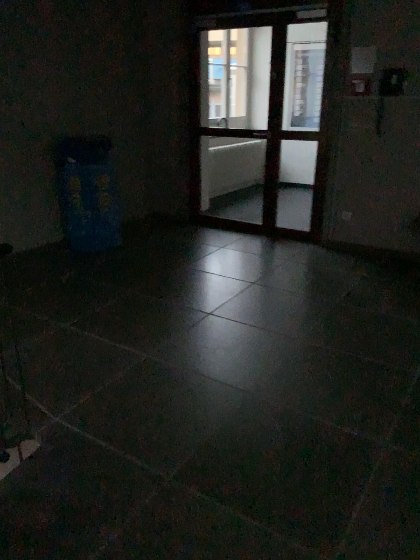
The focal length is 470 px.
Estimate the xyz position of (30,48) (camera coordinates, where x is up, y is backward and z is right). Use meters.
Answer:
(1.94, -4.02, -1.53)

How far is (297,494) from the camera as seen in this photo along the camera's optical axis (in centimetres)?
180

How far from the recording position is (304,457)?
1.99 metres

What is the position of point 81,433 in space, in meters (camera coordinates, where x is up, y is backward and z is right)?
(-0.72, -2.11, -0.58)

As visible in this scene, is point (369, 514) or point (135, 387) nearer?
point (369, 514)

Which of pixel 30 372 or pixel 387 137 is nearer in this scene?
pixel 30 372

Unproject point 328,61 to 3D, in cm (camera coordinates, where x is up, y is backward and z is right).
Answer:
(195, -428, 109)

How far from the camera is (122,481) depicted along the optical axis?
188 cm

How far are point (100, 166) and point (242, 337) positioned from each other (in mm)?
2214

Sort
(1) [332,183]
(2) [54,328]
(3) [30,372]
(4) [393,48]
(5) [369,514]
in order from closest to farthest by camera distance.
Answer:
(5) [369,514] < (3) [30,372] < (2) [54,328] < (4) [393,48] < (1) [332,183]

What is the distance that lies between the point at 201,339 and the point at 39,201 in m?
2.40

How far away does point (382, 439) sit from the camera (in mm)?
2084

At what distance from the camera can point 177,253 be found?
4.50m

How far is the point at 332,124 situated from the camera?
443 cm

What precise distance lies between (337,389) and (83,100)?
3.66 metres

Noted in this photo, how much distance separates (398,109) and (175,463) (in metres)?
3.50

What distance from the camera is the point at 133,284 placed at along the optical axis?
3785 millimetres

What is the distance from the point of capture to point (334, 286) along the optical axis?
3740mm

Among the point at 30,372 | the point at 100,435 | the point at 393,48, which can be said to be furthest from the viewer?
the point at 393,48

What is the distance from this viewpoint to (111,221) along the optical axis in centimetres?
448

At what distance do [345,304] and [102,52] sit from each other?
11.3 feet

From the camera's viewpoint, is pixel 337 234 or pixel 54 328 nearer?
pixel 54 328

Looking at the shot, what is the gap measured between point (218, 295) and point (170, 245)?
1334mm
